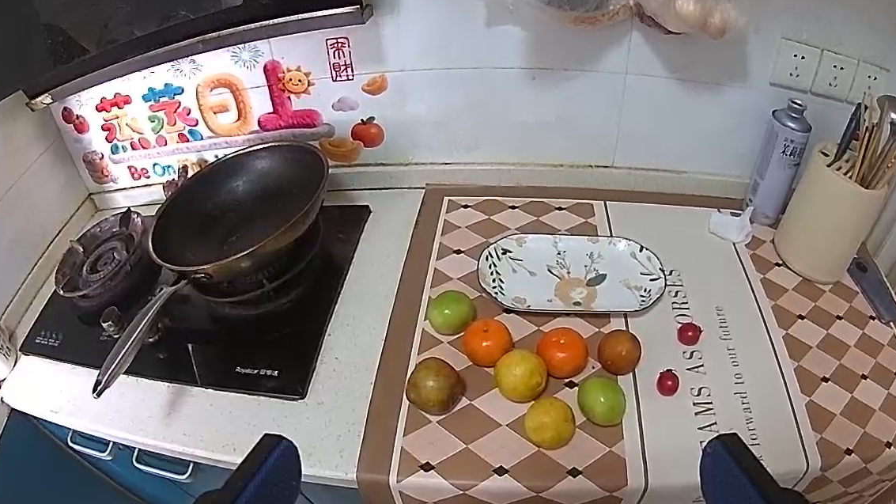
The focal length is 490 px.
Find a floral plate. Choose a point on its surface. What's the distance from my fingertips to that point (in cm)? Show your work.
Where the fingertips would meet: pixel (498, 420), depth ≈ 13.1 cm
Floral plate: pixel (528, 273), depth ≈ 72.9 cm
Ahead = object depth − fingertip depth = 72.9 − 13.1 = 59.8 cm
Right of the fingertips ≈ 4.4 cm
Down from the fingertips ≈ -6.6 cm
Distance = √(ahead² + right² + down²) = √(59.8² + 4.4² + (-6.6)²) = 60.3 cm
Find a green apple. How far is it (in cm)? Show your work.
Pixel: (449, 312)
Opposite edges: (429, 323), (472, 301)
Span in the image = √((472 − 429)² + (323 − 301)²) = 48 px
Actual span ≈ 6.4 cm
Depth = focal length × actual span / span in the image = 490 × 6.4 / 48 = 65.3 cm
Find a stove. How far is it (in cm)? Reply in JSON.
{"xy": [251, 337], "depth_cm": 64.8}
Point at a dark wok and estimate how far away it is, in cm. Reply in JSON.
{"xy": [229, 219], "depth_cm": 73.4}
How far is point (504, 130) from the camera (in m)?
0.82
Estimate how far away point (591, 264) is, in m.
0.74
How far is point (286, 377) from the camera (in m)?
0.60
